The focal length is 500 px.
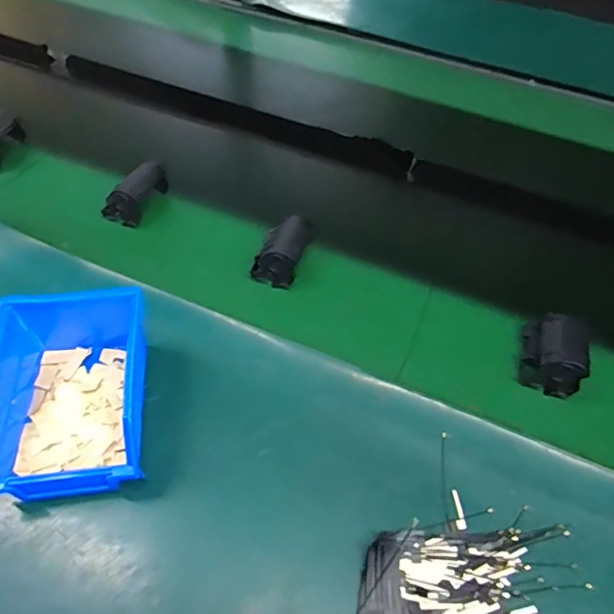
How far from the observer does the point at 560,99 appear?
2.590ft

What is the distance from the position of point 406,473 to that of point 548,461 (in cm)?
11.2

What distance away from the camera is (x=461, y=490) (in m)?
0.38

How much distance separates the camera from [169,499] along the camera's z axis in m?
0.38

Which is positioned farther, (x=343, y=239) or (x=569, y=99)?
(x=569, y=99)

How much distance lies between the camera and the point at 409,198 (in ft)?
2.13

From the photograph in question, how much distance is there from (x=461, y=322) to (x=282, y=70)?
549mm

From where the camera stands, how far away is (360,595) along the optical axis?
332 millimetres

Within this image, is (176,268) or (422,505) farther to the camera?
(176,268)

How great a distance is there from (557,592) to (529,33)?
929mm

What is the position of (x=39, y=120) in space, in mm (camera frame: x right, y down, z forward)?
(-412, -288, 769)

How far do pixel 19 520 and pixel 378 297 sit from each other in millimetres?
356

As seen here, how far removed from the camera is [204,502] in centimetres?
37.5

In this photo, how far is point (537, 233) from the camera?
0.61 meters

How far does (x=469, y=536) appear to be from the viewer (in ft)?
1.19

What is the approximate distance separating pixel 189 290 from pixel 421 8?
820 millimetres

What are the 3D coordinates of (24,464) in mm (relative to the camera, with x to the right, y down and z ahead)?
(-209, 116, 369)

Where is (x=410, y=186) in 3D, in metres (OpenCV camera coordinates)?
(0.135, -0.156, 0.649)

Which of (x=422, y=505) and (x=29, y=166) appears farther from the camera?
(x=29, y=166)

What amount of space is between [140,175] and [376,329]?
1.000 ft

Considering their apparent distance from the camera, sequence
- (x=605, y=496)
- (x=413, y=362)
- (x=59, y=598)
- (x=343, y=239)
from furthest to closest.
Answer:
(x=343, y=239) → (x=413, y=362) → (x=605, y=496) → (x=59, y=598)

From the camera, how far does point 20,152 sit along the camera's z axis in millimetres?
620

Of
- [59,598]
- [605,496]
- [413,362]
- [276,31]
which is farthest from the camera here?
[276,31]
